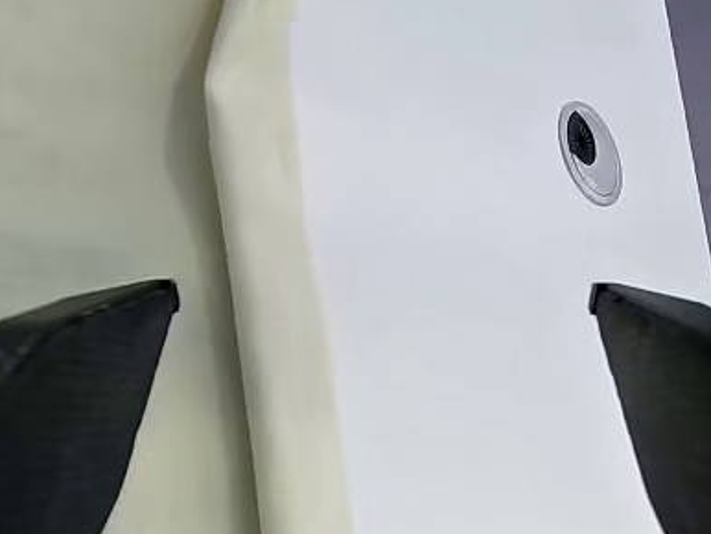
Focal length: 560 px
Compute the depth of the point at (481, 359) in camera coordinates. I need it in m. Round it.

Roughly 0.21 m from the viewpoint.

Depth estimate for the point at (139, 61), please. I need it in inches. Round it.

Estimated at 6 in.

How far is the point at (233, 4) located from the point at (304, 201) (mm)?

That's roughly 60 mm.

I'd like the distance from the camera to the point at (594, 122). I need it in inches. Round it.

Maybe 12 in.

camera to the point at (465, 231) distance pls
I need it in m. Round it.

0.22 m or so.

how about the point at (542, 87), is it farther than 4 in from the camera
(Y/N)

Y

